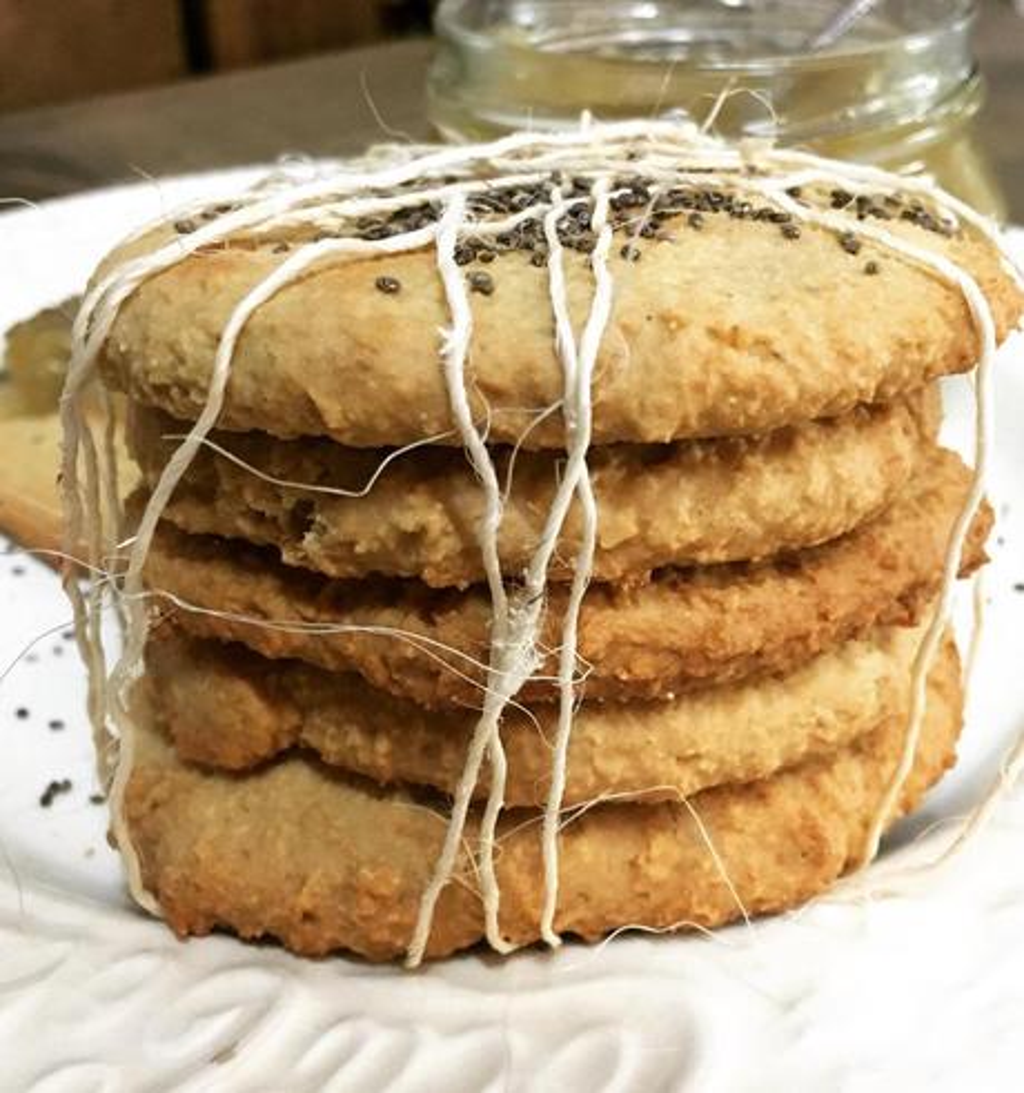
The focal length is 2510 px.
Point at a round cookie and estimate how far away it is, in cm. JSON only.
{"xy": [608, 624], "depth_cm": 19.3}
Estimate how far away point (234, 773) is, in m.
0.21
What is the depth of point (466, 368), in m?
0.19
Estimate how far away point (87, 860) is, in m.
0.23
